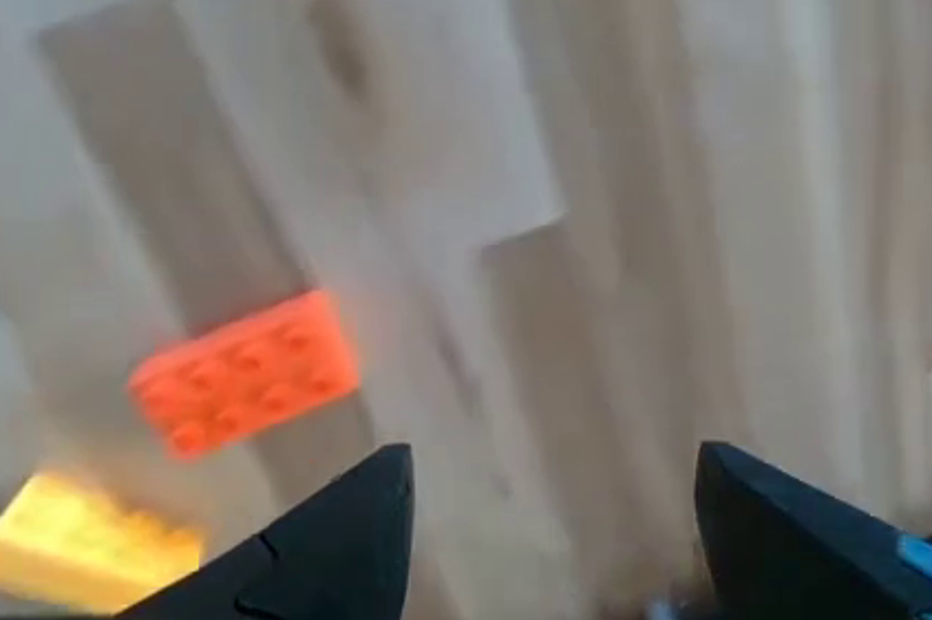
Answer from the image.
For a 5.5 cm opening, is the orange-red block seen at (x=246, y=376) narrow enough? Yes.
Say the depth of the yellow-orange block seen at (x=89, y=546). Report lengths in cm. About 24.0 cm.
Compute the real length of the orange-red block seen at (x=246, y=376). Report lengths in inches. About 2.7 in.
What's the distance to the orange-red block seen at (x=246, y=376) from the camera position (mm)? About 223 mm.
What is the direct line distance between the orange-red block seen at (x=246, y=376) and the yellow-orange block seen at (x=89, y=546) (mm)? About 85 mm.
